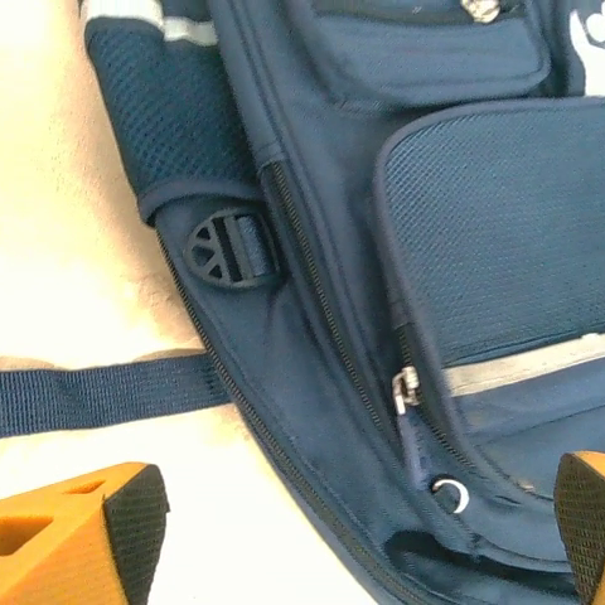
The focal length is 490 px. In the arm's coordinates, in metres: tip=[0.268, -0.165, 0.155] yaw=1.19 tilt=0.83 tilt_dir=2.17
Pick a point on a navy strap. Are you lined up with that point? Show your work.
Navy strap: pixel (80, 398)
Going straight down, the gripper lands at: (187, 433)
Gap right in the picture ≈ -0.042 m
Gap up in the picture ≈ 0.014 m
Picture right, in the arm's axes = (cos(yaw), sin(yaw)) = (cos(1.19), sin(1.19)) = (0.372, 0.928)
Picture up, in the arm's axes = (-sin(yaw), cos(yaw)) = (-0.928, 0.372)
Move = gap right · picture right + gap up · picture up = -0.042 · (0.372, 0.928) + 0.014 · (-0.928, 0.372) = (-0.029, -0.034) m
New position = tip + move = (0.268, -0.165) + (-0.029, -0.034) = (0.239, -0.199) m
Length of the move = √((-0.029)² + (-0.034)²) = 0.045 m
Lined up (within 0.02 m)? 0.045 ≥ 0.02, so no
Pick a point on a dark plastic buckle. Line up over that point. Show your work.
Dark plastic buckle: pixel (223, 247)
Going straight down, the gripper lands at: (187, 433)
Gap right in the picture ≈ -0.002 m
Gap up in the picture ≈ 0.070 m
Picture right, in the arm's axes = (cos(yaw), sin(yaw)) = (cos(1.19), sin(1.19)) = (0.372, 0.928)
Picture up, in the arm's axes = (-sin(yaw), cos(yaw)) = (-0.928, 0.372)
Move = gap right · picture right + gap up · picture up = -0.002 · (0.372, 0.928) + 0.070 · (-0.928, 0.372) = (-0.066, 0.024) m
New position = tip + move = (0.268, -0.165) + (-0.066, 0.024) = (0.202, -0.141) m
Length of the move = √((-0.066)² + 0.024²) = 0.070 m
Lined up to begin with (within 0.02 m)? 0.070 ≥ 0.02, so no
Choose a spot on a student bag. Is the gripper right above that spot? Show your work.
Student bag: pixel (558, 227)
Going straight down, the gripper lands at: (187, 433)
Gap right in the picture ≈ 0.115 m
Gap up in the picture ≈ 0.083 m
Picture right, in the arm's axes = (cos(yaw), sin(yaw)) = (cos(1.19), sin(1.19)) = (0.372, 0.928)
Picture up, in the arm's axes = (-sin(yaw), cos(yaw)) = (-0.928, 0.372)
Move = gap right · picture right + gap up · picture up = 0.115 · (0.372, 0.928) + 0.083 · (-0.928, 0.372) = (-0.034, 0.138) m
New position = tip + move = (0.268, -0.165) + (-0.034, 0.138) = (0.234, -0.027) m
Length of the move = √((-0.034)² + 0.138²) = 0.142 m
Lined up (within 0.02 m)? 0.142 ≥ 0.02, so no
